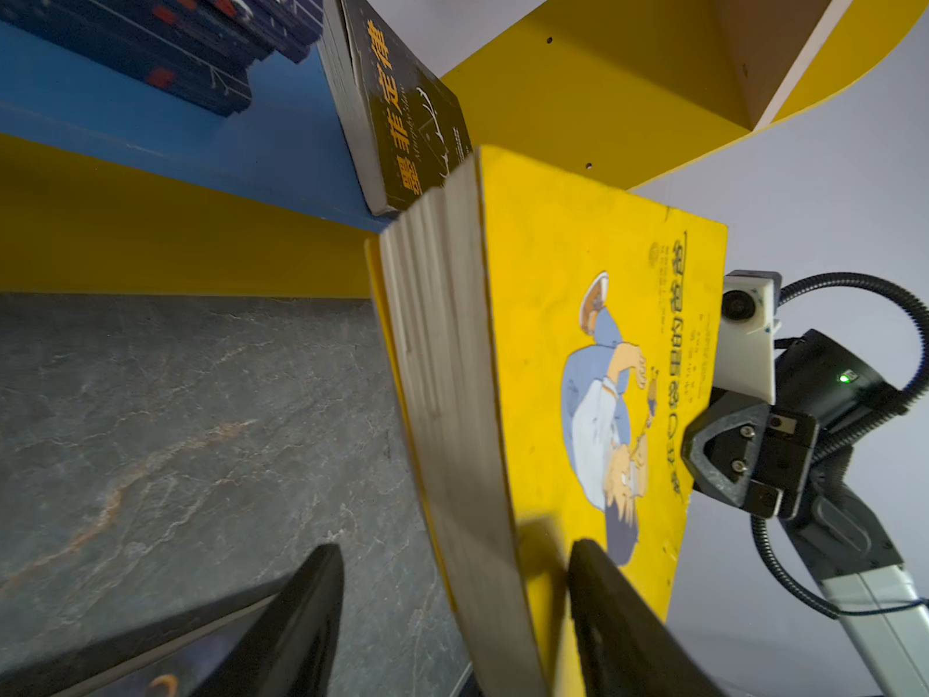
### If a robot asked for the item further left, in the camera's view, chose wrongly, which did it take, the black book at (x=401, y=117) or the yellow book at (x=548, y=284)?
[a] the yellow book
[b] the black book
[a] the yellow book

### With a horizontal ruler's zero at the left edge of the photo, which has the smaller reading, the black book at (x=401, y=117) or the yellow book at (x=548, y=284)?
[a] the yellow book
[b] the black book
[b] the black book

